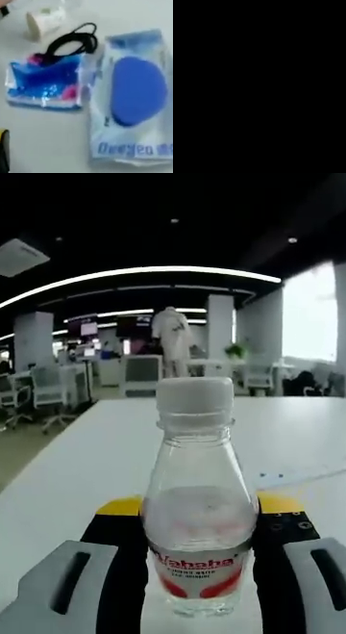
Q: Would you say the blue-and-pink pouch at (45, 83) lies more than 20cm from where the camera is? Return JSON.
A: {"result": true}
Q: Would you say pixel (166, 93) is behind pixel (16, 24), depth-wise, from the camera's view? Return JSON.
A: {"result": false}
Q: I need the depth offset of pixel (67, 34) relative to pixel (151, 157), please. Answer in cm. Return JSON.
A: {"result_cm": 19}
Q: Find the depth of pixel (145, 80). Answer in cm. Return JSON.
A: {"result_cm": 20}
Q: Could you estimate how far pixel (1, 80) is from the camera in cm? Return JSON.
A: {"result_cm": 29}
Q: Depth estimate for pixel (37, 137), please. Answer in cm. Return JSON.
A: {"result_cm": 20}
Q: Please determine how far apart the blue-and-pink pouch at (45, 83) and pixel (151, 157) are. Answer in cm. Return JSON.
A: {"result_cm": 18}
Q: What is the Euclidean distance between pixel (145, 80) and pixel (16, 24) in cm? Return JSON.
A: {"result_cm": 45}
